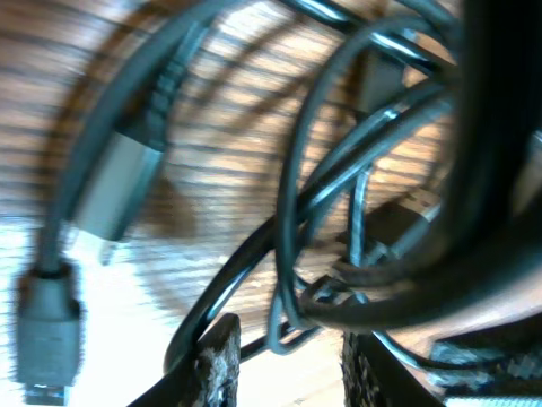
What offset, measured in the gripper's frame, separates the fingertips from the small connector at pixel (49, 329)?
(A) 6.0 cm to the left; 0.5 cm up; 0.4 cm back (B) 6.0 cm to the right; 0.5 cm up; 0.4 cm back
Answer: (A)
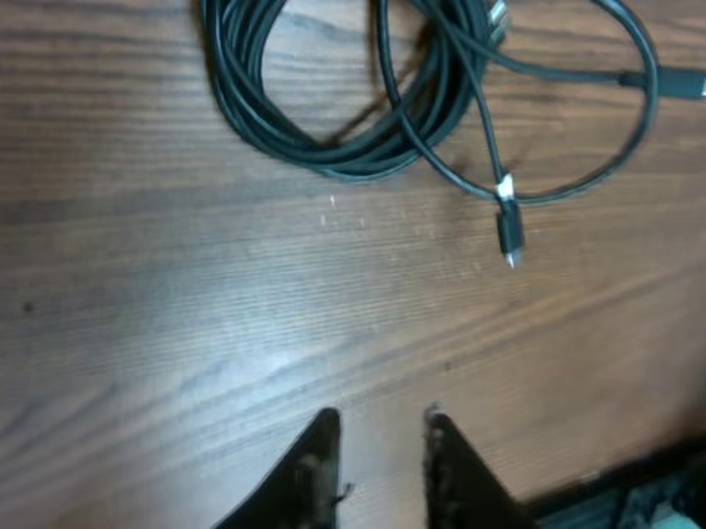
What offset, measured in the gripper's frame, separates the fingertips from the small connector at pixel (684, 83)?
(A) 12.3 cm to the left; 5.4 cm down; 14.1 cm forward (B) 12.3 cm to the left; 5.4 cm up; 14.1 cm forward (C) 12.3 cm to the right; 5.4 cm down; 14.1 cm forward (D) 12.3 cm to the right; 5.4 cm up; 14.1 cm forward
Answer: (D)
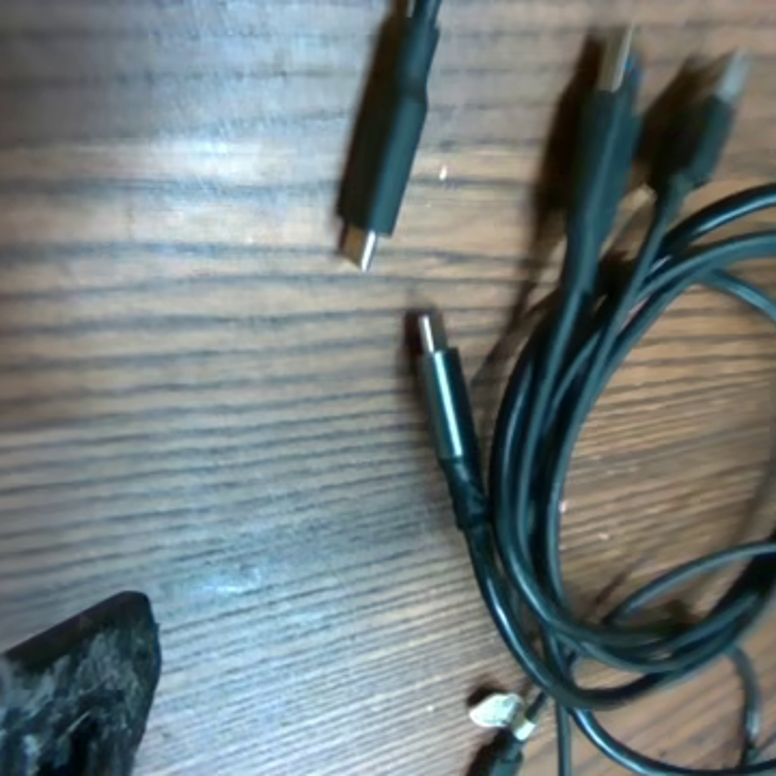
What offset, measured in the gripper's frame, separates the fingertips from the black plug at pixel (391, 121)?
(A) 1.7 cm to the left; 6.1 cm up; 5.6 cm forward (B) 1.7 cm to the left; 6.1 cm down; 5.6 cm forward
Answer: (A)
